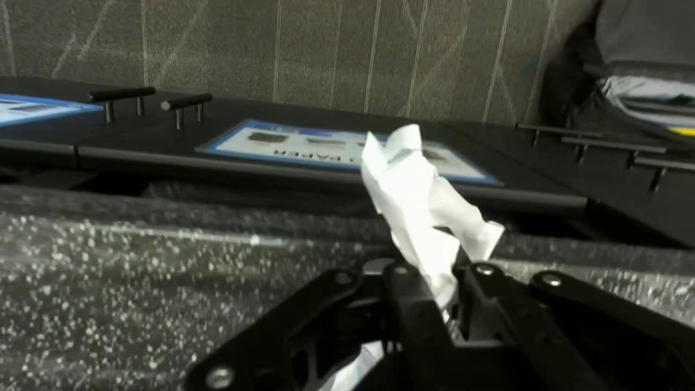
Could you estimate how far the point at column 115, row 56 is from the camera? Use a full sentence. From the viewpoint of this photo, the point at column 115, row 56 is 93.4 cm away.
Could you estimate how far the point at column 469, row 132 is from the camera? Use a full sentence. From the viewpoint of this photo, the point at column 469, row 132 is 72.8 cm away.
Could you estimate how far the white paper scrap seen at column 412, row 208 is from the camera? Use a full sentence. From the viewpoint of this photo, the white paper scrap seen at column 412, row 208 is 14.4 cm away.
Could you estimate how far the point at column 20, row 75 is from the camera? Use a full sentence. From the viewpoint of this photo, the point at column 20, row 75 is 93.9 cm away.
